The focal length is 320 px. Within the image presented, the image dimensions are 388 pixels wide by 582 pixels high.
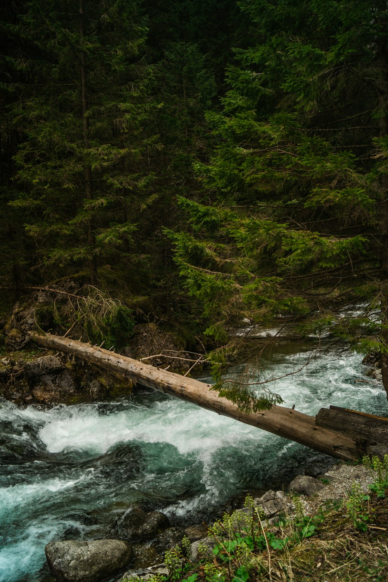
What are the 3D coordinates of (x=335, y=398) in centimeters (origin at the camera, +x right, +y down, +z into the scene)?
(404, 309, 930)

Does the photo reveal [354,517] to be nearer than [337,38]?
Yes

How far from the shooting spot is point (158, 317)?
13.8 metres

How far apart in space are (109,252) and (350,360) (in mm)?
9855

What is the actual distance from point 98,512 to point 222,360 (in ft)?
11.3

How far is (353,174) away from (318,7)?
234 cm

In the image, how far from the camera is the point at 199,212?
19.6 feet

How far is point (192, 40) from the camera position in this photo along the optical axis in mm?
23909

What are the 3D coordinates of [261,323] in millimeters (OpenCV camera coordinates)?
(1379, 672, 6653)

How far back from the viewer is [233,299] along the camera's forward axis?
217 inches

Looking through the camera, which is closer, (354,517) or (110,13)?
(354,517)

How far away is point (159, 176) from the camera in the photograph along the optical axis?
1413 cm

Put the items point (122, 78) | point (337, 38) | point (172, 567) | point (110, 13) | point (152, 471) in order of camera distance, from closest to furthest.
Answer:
1. point (172, 567)
2. point (337, 38)
3. point (152, 471)
4. point (110, 13)
5. point (122, 78)

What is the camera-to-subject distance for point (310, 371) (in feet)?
38.3

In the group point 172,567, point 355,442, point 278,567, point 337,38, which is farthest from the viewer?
point 355,442

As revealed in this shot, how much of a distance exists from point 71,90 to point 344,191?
37.1 feet

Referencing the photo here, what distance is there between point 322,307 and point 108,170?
10421mm

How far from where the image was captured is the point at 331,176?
17.2ft

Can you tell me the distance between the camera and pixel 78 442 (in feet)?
26.6

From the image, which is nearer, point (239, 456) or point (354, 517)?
point (354, 517)

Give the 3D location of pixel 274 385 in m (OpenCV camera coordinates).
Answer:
(2.63, 3.07, 10.57)

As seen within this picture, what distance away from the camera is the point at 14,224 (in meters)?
12.2

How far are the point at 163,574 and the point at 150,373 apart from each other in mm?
4976
